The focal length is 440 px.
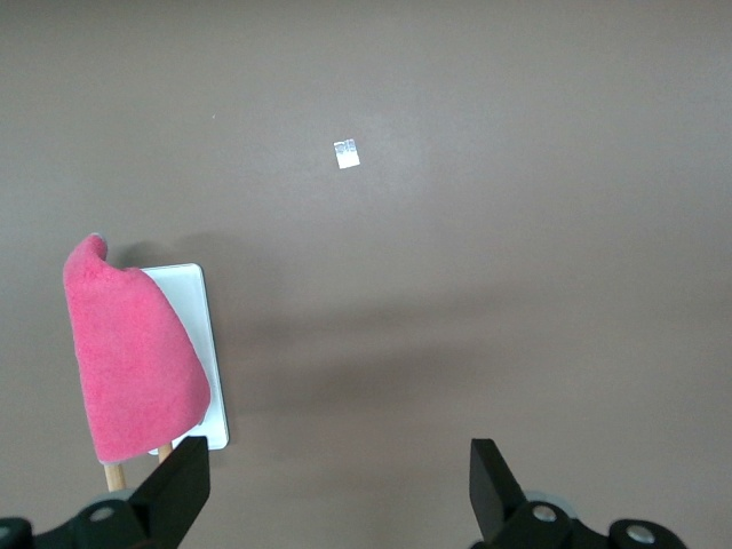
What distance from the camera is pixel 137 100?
51.7 cm

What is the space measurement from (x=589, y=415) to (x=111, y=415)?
549 millimetres

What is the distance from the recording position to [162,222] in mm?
534

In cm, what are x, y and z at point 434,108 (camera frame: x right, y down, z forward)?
(7.5, -19.9, 51.4)

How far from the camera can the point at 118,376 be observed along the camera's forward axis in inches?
17.04

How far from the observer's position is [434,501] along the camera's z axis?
57.6 cm

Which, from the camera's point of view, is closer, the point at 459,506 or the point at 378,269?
the point at 378,269

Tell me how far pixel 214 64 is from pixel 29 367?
1.458ft

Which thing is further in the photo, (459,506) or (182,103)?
(459,506)

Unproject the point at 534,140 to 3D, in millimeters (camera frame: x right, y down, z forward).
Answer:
(193, -163, 517)

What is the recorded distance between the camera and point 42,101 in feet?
1.699

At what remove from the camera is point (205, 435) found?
565mm

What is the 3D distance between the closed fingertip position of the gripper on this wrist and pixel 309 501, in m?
0.478

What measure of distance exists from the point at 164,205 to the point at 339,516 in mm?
454

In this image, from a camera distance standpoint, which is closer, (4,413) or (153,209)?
(153,209)

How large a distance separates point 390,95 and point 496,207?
0.181 metres

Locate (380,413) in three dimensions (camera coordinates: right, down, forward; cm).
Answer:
(1.3, 17.0, 56.2)

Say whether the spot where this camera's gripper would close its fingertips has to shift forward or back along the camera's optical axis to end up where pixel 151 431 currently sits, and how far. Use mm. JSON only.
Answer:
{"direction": "forward", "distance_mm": 287}

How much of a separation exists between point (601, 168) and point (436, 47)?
0.239 meters

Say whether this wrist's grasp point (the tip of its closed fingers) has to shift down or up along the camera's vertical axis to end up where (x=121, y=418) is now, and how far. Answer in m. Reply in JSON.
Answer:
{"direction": "down", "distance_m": 0.075}

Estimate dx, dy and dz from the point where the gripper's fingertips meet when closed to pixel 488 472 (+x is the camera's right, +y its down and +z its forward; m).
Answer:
(0.044, -0.008, -0.040)

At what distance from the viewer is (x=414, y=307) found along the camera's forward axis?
1.784 ft

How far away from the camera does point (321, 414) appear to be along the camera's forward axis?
563 millimetres

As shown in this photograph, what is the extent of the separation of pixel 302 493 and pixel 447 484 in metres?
0.190

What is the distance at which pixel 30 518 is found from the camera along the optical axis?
1.916 ft
